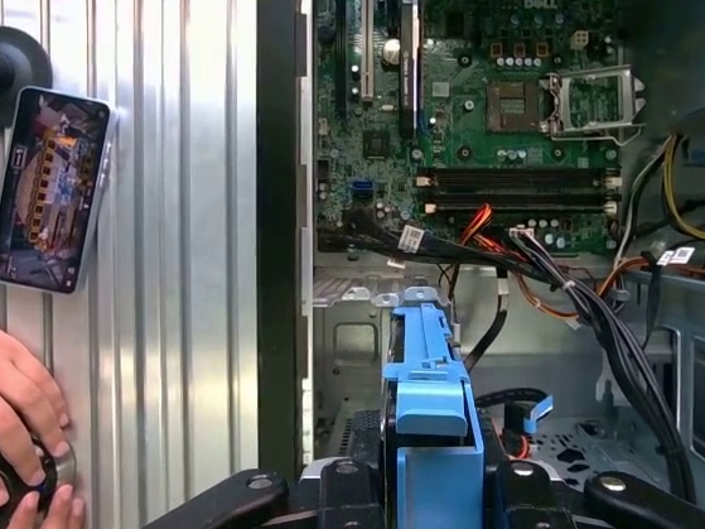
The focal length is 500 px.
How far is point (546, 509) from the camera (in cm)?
9.0
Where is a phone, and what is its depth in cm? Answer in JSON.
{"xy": [47, 188], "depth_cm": 41.0}
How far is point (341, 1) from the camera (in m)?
0.397
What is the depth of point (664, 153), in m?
0.392
